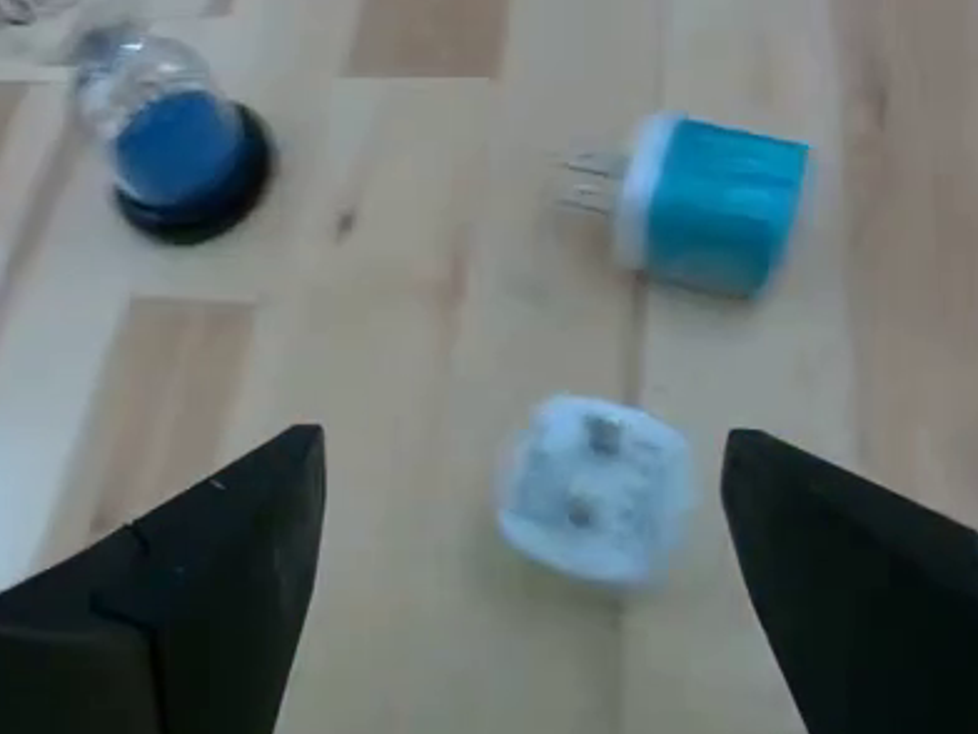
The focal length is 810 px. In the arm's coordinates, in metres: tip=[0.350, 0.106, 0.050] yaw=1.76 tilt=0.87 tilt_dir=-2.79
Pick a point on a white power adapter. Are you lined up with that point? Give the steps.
White power adapter: at (595, 498)
Spot straight below the gripper: (545, 516)
Offset right in the picture ≈ 0.009 m
Offset up in the picture ≈ 0.002 m
Picture right, in the arm's axes = (cos(yaw), sin(yaw)) = (cos(1.76), sin(1.76)) = (-0.188, 0.982)
Picture up, in the arm's axes = (-sin(yaw), cos(yaw)) = (-0.982, -0.188)
Move = offset right * picture right + offset up * picture up = 0.009 * (-0.188, 0.982) + 0.002 * (-0.982, -0.188) = (-0.004, 0.008) m
New position = tip + move = (0.350, 0.106) + (-0.004, 0.008) = (0.346, 0.114) m
Length of the move = sqrt((-0.004)^2 + 0.008^2) = 0.009 m
Lined up (within 0.02 m)? 0.009 < 0.02, so yes
